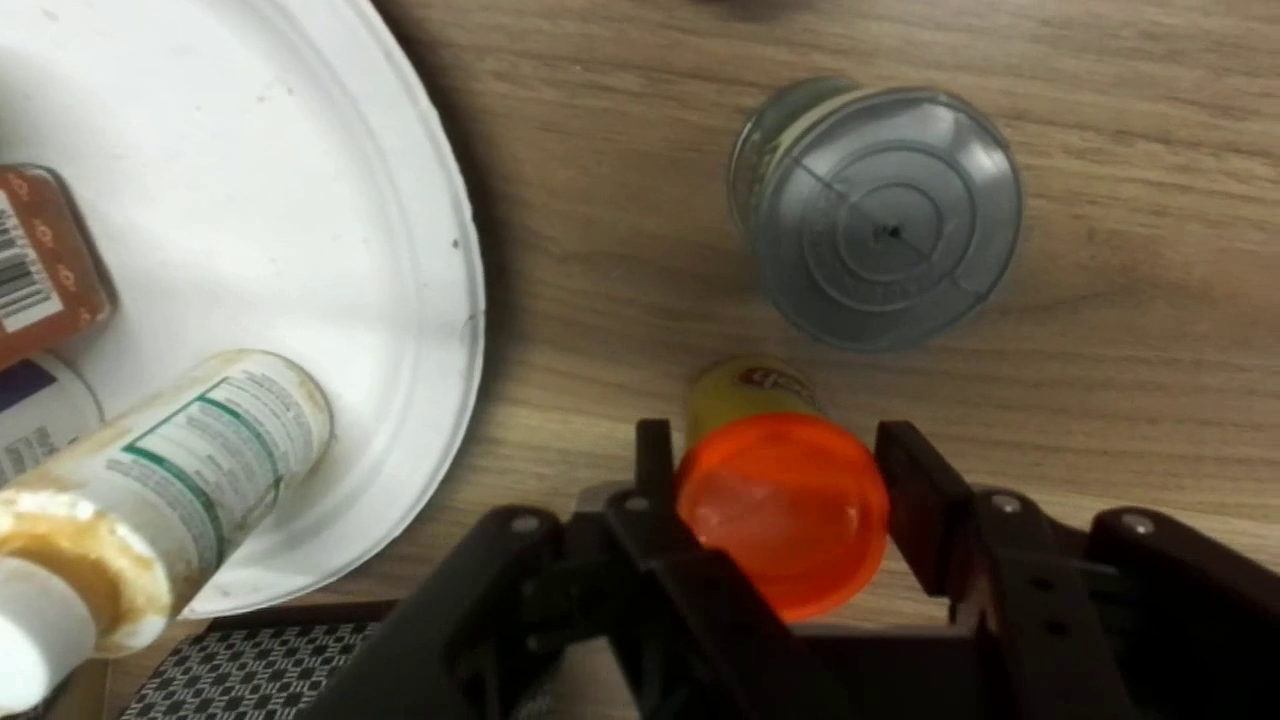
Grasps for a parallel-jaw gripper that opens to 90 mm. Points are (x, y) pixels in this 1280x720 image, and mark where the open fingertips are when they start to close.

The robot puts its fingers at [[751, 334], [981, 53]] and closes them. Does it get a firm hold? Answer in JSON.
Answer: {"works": true}

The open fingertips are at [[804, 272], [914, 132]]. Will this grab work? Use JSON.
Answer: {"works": false, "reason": "too_narrow"}

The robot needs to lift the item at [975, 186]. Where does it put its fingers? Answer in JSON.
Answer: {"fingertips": [[744, 324], [973, 56]]}

